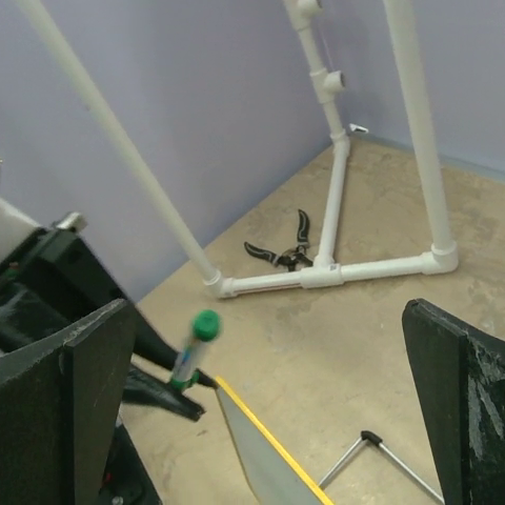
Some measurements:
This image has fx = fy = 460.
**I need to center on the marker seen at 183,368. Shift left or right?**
left

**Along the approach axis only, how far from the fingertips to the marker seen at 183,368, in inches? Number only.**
1.7

